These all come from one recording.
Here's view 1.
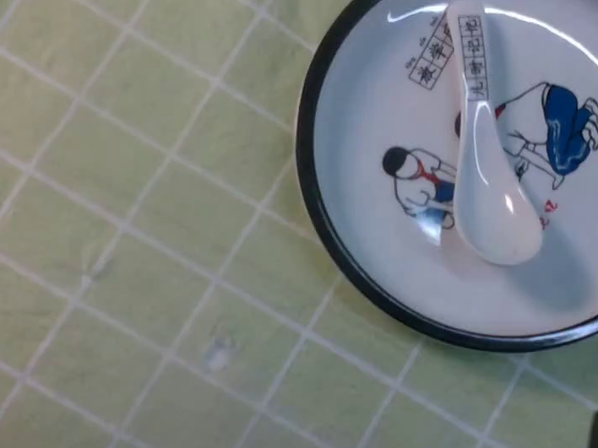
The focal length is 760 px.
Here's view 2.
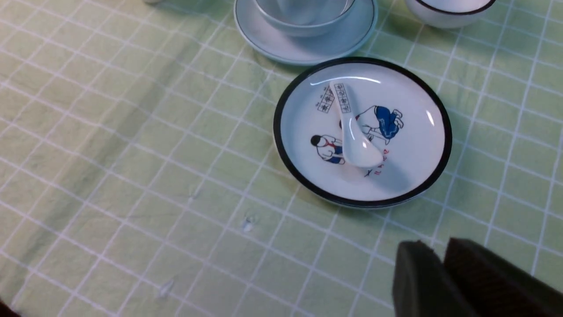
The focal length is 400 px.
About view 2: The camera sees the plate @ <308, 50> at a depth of 488 millimeters.
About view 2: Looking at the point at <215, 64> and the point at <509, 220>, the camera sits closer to the point at <509, 220>.
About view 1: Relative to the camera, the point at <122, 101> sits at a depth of 365 millimeters.
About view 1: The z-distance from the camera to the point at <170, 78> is 367 millimeters.
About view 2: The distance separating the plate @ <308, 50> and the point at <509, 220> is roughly 291 millimeters.
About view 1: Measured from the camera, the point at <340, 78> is 356 millimeters away.
